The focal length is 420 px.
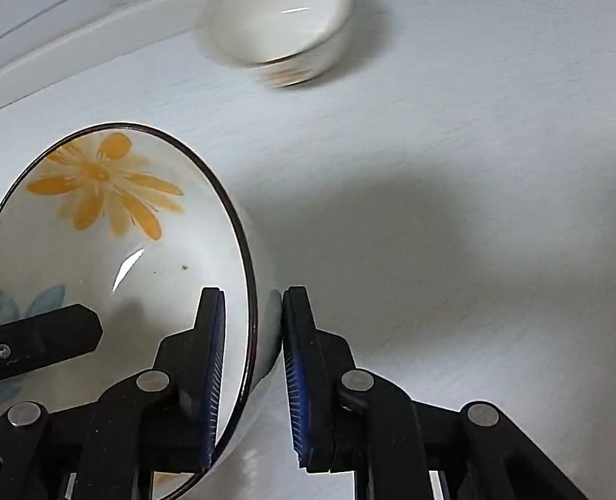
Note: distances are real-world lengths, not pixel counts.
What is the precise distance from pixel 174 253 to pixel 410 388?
15.7 cm

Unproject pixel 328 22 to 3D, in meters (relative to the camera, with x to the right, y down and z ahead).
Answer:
(0.021, -0.174, 0.292)

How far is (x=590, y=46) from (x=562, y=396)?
279mm

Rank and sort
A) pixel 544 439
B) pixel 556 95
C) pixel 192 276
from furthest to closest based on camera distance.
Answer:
pixel 556 95, pixel 544 439, pixel 192 276

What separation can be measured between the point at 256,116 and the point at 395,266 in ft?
0.53

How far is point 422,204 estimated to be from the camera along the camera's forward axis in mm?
270

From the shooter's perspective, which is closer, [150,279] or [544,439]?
[150,279]

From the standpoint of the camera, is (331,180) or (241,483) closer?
(241,483)

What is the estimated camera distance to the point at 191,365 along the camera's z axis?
0.09 m

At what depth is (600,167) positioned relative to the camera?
0.808 ft

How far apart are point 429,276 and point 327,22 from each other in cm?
20.5

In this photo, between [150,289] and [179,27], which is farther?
[179,27]

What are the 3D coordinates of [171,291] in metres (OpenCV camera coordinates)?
(-0.058, 0.019, 0.173)

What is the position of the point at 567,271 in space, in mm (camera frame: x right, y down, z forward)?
(169, 20, 234)

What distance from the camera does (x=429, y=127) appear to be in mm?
285

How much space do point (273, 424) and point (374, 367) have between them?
7.1 cm

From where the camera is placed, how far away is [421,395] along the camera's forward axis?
23.5 cm

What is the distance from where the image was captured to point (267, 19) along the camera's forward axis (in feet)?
1.01

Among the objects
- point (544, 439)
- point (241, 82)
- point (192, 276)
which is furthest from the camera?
point (241, 82)

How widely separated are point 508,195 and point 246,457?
23.8 centimetres

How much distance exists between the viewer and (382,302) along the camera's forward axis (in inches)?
10.16

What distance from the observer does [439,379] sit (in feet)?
0.77

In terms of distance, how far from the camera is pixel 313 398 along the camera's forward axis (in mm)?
81
